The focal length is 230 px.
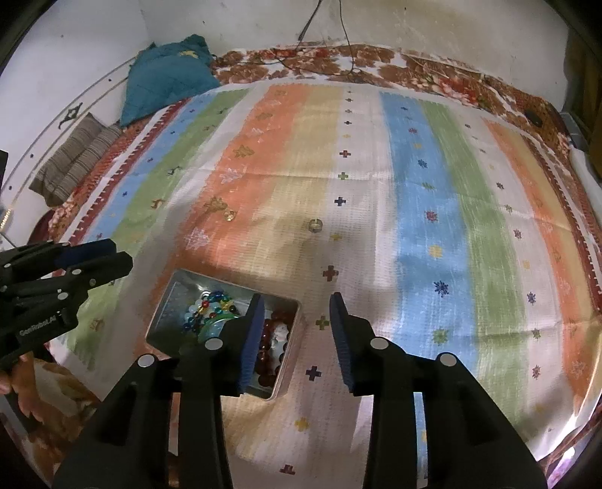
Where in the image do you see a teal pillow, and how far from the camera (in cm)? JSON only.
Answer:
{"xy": [165, 75], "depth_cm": 54.7}

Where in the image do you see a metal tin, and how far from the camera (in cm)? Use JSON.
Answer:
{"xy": [168, 301], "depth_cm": 21.0}

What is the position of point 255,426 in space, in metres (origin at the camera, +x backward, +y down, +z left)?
(-0.177, 0.181, 0.045)

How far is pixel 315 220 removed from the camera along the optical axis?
1.018 feet

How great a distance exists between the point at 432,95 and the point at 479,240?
539mm

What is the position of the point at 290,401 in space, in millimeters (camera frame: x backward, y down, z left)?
(-193, 155, 10)

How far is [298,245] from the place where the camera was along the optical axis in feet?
0.96

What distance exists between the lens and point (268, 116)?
1.542ft

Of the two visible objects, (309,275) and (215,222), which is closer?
(309,275)

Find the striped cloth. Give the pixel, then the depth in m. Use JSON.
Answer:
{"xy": [433, 225], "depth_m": 0.290}

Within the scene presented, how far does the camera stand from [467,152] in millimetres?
372

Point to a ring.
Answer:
(315, 225)

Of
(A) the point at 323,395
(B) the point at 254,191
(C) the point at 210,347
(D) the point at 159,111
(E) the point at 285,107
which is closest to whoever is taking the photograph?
(C) the point at 210,347

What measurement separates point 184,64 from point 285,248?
2.755 ft

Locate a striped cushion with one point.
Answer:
(72,155)

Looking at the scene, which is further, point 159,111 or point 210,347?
point 159,111

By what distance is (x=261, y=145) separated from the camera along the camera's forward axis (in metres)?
0.41

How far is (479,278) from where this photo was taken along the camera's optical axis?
0.793 feet

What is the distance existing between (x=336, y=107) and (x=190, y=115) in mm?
417

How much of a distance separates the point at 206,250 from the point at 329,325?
188 mm

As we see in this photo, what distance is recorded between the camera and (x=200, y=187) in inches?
14.44

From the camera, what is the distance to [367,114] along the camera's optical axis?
0.45 m
